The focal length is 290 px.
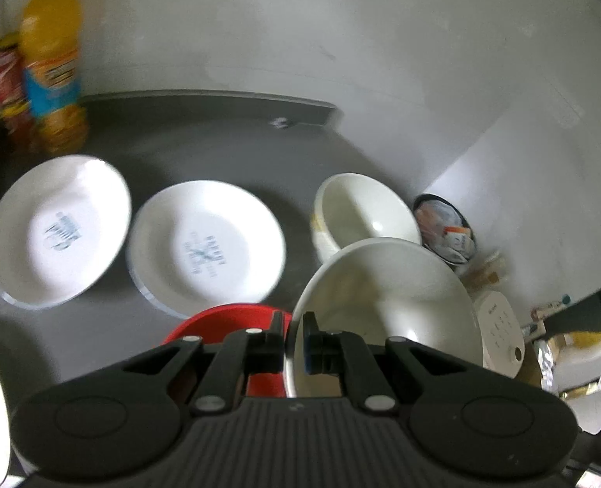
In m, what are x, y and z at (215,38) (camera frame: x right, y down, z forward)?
(-0.118, -0.291, 0.324)

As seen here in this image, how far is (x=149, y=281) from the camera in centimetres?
26.5

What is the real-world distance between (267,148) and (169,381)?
43.3cm

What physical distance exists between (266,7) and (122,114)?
267 millimetres

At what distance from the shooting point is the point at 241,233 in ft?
1.142

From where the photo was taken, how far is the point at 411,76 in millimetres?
481

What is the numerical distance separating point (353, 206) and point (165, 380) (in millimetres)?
370

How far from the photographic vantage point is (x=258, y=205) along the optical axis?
34.8cm

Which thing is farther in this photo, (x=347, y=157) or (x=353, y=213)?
(x=347, y=157)

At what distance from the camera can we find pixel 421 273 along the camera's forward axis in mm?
191

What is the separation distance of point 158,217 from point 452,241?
2.235 feet

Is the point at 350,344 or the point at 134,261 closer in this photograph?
the point at 350,344

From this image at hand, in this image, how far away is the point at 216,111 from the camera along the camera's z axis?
432 mm

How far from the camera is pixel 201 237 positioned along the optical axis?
1.078 feet

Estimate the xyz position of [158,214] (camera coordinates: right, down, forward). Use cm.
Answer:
(-16.2, -3.4, 30.5)

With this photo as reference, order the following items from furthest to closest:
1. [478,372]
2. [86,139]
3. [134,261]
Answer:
[86,139] > [134,261] > [478,372]

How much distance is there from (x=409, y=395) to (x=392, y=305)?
0.138 metres

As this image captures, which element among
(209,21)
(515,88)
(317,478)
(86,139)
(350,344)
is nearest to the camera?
(317,478)

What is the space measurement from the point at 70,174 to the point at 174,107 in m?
0.194

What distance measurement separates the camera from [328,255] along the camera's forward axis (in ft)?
1.067

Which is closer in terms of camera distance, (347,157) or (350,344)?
(350,344)

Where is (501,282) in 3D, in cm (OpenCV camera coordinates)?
(53.1, 9.8, 63.2)

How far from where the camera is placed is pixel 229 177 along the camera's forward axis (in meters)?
0.396
